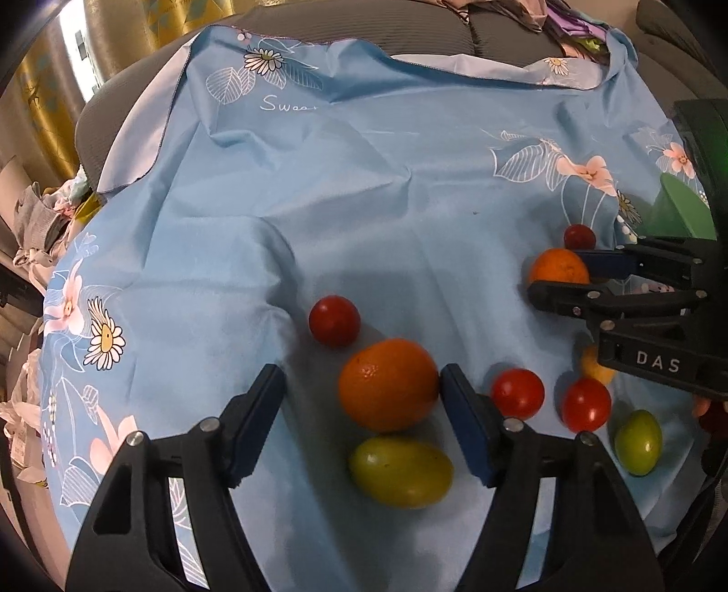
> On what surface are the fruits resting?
A blue floral cloth
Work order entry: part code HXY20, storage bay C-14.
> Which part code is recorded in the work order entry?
The recorded part code is HXY20.
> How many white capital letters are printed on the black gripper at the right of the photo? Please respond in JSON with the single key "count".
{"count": 3}
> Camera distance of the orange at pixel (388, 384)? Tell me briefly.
I'd estimate 4.1 inches.
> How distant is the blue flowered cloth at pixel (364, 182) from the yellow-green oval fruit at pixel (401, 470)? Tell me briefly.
That's roughly 6.6 inches.
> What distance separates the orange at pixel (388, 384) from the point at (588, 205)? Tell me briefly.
Looks like 8.9 inches.
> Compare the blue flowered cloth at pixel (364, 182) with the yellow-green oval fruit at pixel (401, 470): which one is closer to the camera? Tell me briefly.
The yellow-green oval fruit, by the look of it.
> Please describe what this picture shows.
Black grippers are positioned among an assortment of round and oval produce, including orange citrus fruits, red tomatoes and yellow-green fruits.
